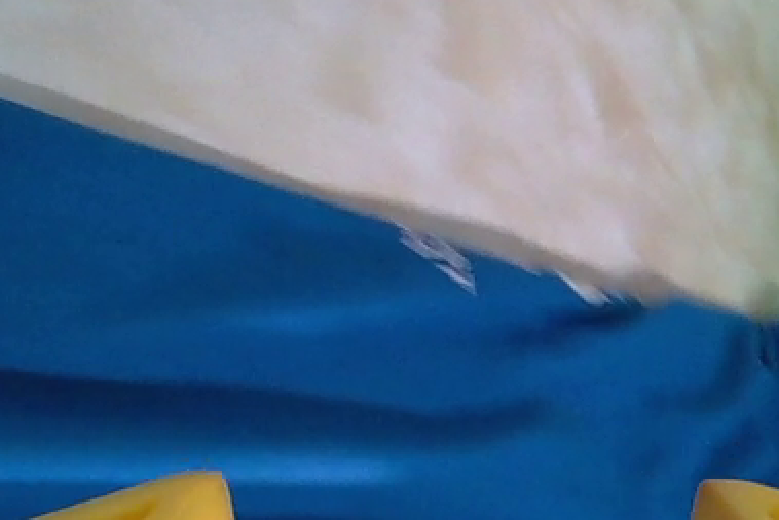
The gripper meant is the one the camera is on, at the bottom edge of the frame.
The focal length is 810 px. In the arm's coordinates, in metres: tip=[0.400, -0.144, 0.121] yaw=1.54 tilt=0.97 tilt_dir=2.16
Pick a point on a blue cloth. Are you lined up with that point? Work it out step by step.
Blue cloth: at (327, 381)
Going straight down, the gripper lands at: (78, 409)
Gap right in the picture ≈ 0.061 m
Gap up in the picture ≈ -0.001 m
Picture right, in the arm's axes = (cos(yaw), sin(yaw)) = (cos(1.54), sin(1.54)) = (0.031, 1.000)
Picture up, in the arm's axes = (-sin(yaw), cos(yaw)) = (-1.000, 0.031)
Move = gap right × picture right + gap up × picture up = 0.061 × (0.031, 1.000) + (-0.001) × (-1.000, 0.031) = (0.003, 0.061) m
Goal = tip + move = (0.400, -0.144) + (0.003, 0.061) = (0.403, -0.083) m
Distance to move = √(0.003² + 0.061²) = 0.061 m
Lined up (within 0.02 m)? 0.061 ≥ 0.02, so no
